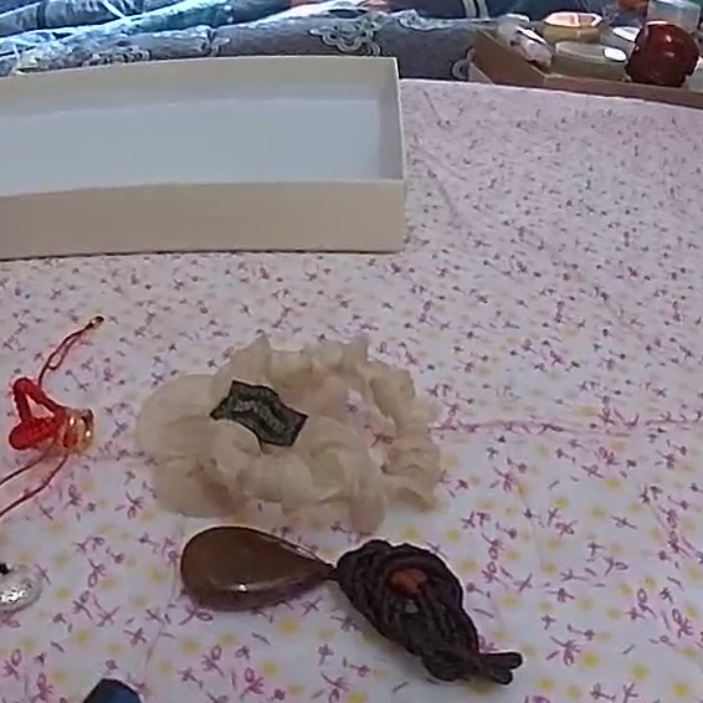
If you cut the photo in half but wanted to keep the brown teardrop stone pendant, which half would you keep, right or left?
Answer:
Left
Pushing the brown teardrop stone pendant leftward: does that bring it nearer the image centre?
Answer:
No
Where should a text box go to avoid covering the shallow white rectangular tray located at [159, 221], left or right?
Answer:
Right
